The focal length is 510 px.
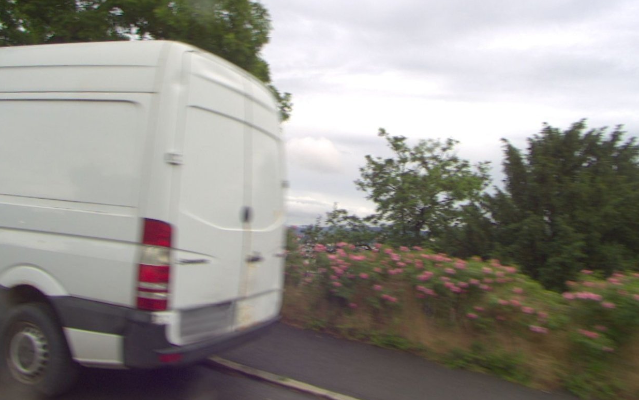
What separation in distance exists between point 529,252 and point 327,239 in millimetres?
14575

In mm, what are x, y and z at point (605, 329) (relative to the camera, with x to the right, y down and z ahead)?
(2993, 1302, 5350)

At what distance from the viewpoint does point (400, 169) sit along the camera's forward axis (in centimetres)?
2535

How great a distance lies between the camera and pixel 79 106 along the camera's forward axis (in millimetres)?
3664

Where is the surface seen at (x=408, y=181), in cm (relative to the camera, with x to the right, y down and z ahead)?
(399, -80, 2322)

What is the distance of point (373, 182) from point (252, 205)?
2353 centimetres

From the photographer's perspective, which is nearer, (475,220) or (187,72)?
(187,72)

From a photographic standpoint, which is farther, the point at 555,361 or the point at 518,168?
the point at 518,168

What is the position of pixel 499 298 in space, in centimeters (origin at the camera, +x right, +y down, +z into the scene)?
(215, 113, 610)

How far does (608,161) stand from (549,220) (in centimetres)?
215

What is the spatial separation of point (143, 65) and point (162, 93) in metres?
0.27

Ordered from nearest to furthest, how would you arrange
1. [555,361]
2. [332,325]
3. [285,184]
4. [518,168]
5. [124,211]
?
1. [124,211]
2. [285,184]
3. [555,361]
4. [332,325]
5. [518,168]

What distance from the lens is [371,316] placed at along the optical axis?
6.74 metres

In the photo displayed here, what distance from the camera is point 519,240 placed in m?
12.1

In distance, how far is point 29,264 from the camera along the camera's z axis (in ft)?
11.8

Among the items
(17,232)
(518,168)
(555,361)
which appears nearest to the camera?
(17,232)

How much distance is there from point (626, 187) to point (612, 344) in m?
8.18

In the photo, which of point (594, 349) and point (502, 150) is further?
point (502, 150)

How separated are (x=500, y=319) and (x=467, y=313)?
1.31 ft

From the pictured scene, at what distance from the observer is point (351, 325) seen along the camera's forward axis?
21.2 ft

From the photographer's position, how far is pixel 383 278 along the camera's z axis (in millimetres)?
7134

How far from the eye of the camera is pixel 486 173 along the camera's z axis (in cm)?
2336

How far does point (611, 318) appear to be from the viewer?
216 inches
